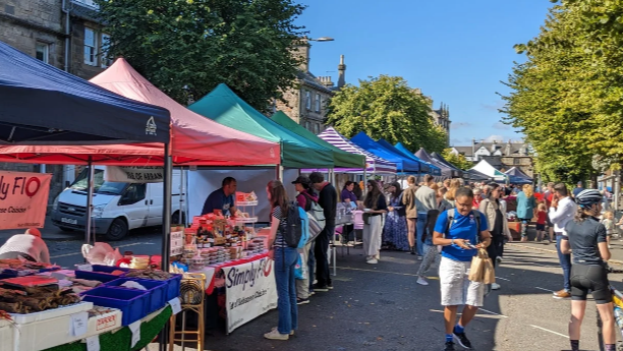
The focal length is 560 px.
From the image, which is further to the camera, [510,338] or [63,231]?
[63,231]

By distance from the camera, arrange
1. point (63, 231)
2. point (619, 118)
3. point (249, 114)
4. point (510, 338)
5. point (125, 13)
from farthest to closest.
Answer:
1. point (125, 13)
2. point (63, 231)
3. point (619, 118)
4. point (249, 114)
5. point (510, 338)

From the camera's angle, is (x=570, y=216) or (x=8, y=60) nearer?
(x=8, y=60)

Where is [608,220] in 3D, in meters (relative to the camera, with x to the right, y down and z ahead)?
(7.76, 1.17, 14.85)

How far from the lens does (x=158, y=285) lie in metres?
4.64

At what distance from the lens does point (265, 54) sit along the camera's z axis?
70.4 feet

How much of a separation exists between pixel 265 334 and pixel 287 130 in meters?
4.53

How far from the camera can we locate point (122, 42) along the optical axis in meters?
22.1

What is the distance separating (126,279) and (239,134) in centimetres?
299

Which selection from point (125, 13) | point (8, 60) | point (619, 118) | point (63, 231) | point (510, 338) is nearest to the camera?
point (8, 60)

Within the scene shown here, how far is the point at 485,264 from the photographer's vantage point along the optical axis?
573cm

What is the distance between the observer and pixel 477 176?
4036 centimetres

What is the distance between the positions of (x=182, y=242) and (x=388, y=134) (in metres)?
37.4

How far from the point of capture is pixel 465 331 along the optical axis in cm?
699

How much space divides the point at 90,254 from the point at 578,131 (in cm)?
2255

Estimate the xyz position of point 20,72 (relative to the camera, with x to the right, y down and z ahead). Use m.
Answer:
(-2.02, -0.71, 3.86)

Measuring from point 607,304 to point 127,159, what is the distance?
6.81 meters

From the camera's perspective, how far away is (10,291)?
3.81 meters

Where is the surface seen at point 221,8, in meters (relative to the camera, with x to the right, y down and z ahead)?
(-3.50, -6.47, 21.72)

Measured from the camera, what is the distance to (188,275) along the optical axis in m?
5.81

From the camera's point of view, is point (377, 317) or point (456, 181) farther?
point (456, 181)

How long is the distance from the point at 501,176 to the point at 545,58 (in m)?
16.8

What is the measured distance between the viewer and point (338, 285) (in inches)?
385
